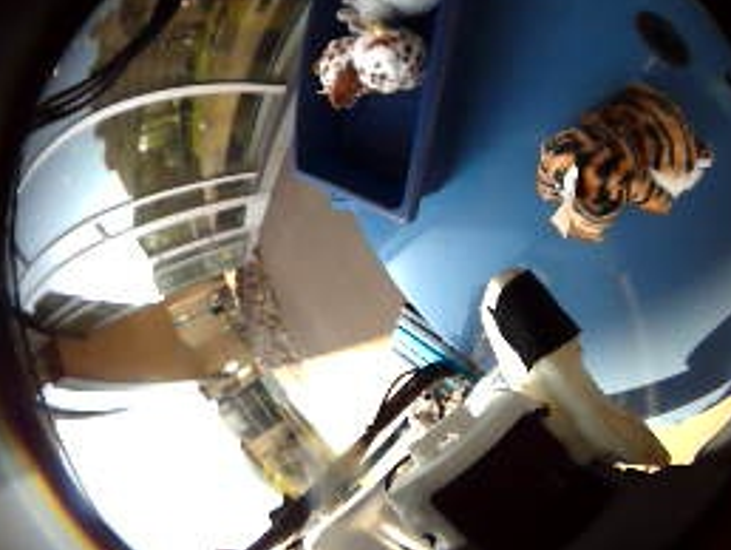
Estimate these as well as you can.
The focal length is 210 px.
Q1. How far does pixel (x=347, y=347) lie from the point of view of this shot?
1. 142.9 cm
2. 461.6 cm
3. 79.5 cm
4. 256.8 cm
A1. 4

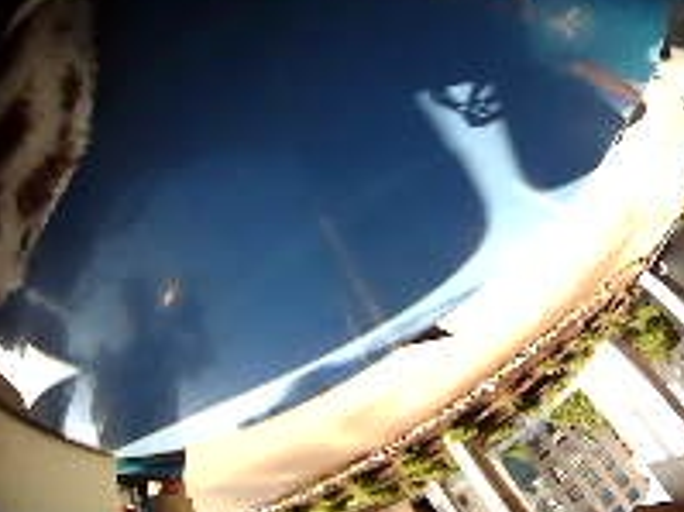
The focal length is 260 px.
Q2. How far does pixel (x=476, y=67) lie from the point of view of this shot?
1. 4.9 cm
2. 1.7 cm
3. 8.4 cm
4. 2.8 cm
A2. 3

